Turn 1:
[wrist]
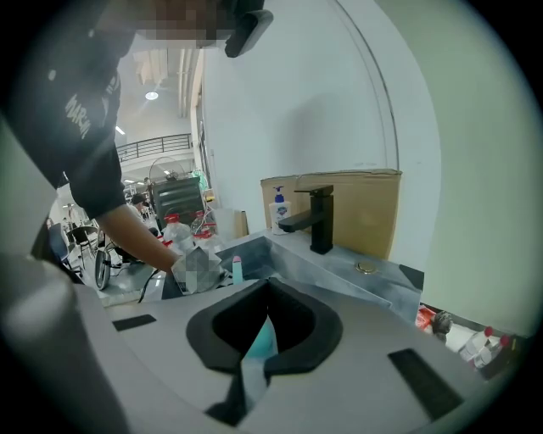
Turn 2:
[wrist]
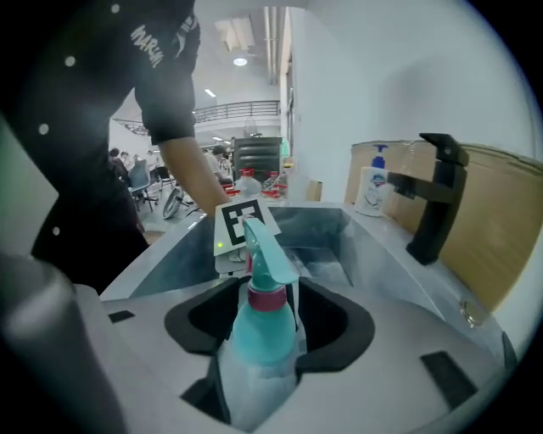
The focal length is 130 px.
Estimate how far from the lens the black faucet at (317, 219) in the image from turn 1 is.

10.6 in.

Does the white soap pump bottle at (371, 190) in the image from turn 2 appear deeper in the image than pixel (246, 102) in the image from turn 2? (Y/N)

N

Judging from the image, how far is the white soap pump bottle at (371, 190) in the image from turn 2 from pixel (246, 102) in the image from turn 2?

Estimated: 245.8 in.

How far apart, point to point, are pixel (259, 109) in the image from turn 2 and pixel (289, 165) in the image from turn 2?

Around 170.8 in, point to point.

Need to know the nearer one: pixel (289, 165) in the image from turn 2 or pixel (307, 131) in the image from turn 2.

The nearer one is pixel (307, 131) in the image from turn 2.

